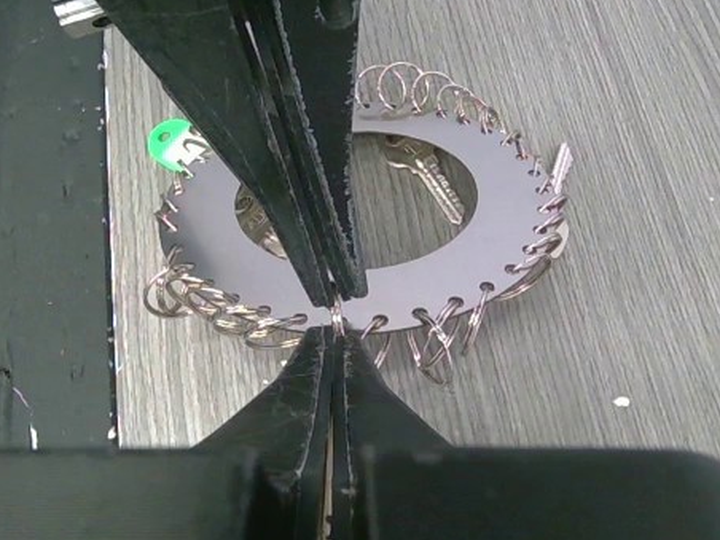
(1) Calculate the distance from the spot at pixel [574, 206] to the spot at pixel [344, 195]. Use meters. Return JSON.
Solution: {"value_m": 0.152}
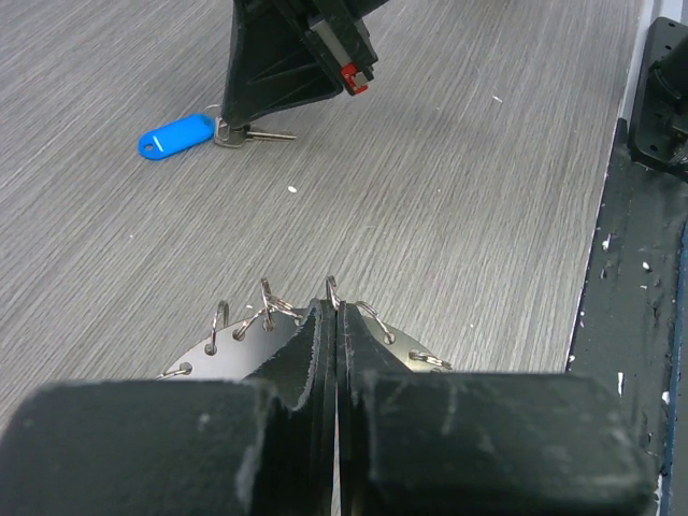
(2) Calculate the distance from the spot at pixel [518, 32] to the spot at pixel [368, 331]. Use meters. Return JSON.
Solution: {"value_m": 0.376}
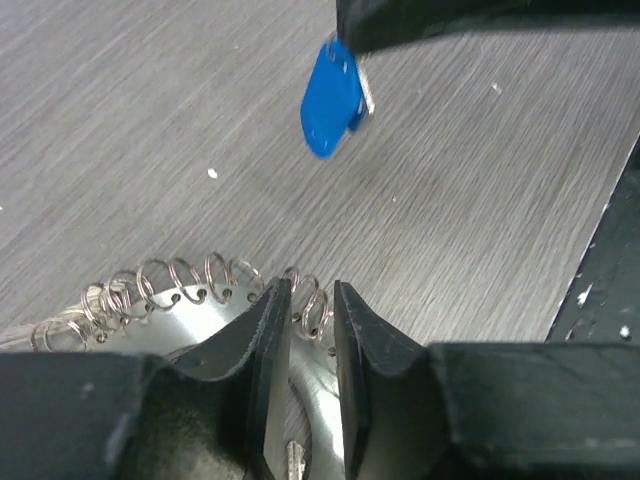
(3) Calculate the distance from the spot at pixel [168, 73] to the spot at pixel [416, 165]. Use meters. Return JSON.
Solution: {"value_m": 0.146}
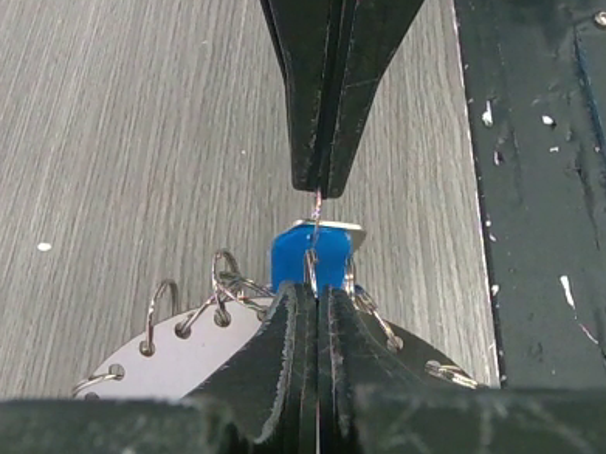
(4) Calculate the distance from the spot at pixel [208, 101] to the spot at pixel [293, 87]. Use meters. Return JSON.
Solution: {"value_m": 0.180}
